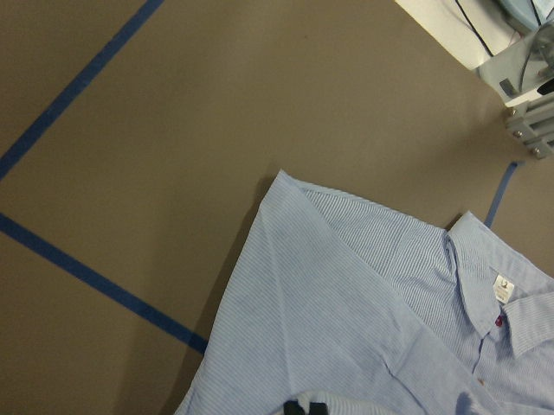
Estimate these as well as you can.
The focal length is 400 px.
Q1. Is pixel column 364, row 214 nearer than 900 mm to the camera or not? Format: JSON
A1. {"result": true}

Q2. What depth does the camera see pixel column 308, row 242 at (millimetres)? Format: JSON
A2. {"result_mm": 357}

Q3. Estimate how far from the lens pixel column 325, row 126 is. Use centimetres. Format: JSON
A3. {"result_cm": 38.5}

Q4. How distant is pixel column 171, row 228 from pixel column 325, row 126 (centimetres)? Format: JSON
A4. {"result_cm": 17.4}

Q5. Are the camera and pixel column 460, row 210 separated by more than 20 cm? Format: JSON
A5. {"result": true}

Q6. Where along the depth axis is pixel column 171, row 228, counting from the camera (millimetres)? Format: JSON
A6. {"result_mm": 315}

